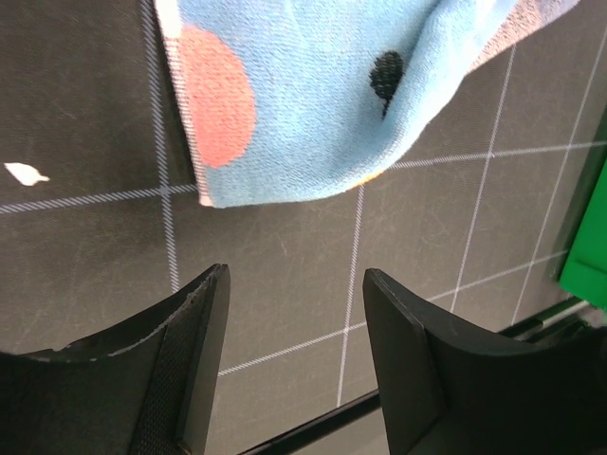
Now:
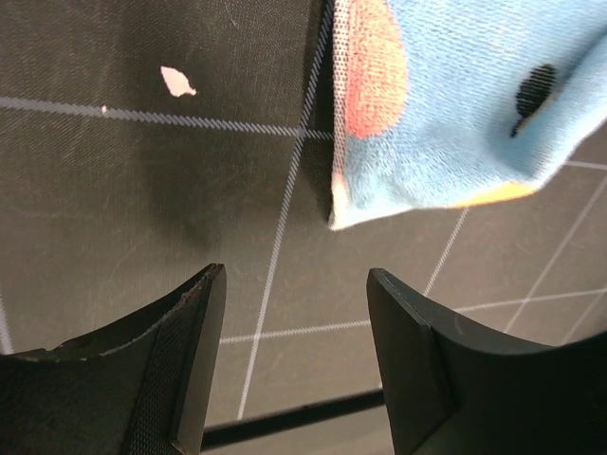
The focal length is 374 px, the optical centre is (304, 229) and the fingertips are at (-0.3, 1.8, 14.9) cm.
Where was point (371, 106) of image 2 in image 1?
[217, 141]
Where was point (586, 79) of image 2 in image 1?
[421, 59]
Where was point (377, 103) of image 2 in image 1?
[223, 138]
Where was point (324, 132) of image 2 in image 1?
[187, 185]
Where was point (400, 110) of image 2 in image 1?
[249, 139]
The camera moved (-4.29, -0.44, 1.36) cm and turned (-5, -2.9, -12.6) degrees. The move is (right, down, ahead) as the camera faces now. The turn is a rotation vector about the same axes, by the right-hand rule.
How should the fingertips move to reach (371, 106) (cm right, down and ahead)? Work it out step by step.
In image 1: (217, 141)
Lens distortion: small
With the camera's turn undone = (217, 141) rotated by (5, 2.9, 12.6) degrees = (260, 92)
Parallax in x = 260 - 371 = -111 px
Pixels from centre = 260 - 304 = -44 px
Depth = (focal length * move right - pixels from centre * move ahead) / parallax = (374 * (-4.29) - (-44) * 1.36) / (-111) = (-1604.46 - (-59.84)) / (-111) = -1544.62 / (-111) = 13.9 cm
Right of the camera = (x - centre x) * depth / focal length = (371 - 304) * 13.9 / 374 = 2.5 cm
Down from the camera = (y - centre y) * depth / focal length = (106 - 229) * 13.9 / 374 = -4.6 cm
Offset = (right, down, depth) - fingertips = (2.5, -4.6, 13.9) - (-0.3, 1.8, 14.9) = (2.8, -6.4, -1.0) cm
Would the fingertips close on that exact spot? no
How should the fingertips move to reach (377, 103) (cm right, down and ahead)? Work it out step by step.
In image 1: (223, 138)
Lens distortion: small
With the camera's turn undone = (223, 138) rotated by (5, 2.9, 12.6) degrees = (266, 90)
Parallax in x = 266 - 377 = -111 px
Pixels from centre = 266 - 304 = -38 px
Depth = (focal length * move right - pixels from centre * move ahead) / parallax = (374 * (-4.29) - (-38) * 1.36) / (-111) = (-1604.46 - (-51.68)) / (-111) = -1552.78 / (-111) = 14.0 cm
Right of the camera = (x - centre x) * depth / focal length = (377 - 304) * 14.0 / 374 = 2.7 cm
Down from the camera = (y - centre y) * depth / focal length = (103 - 229) * 14.0 / 374 = -4.7 cm
Offset = (right, down, depth) - fingertips = (2.7, -4.7, 14.0) - (-0.3, 1.8, 14.9) = (3.0, -6.5, -0.9) cm
Would the fingertips close on that exact spot? no
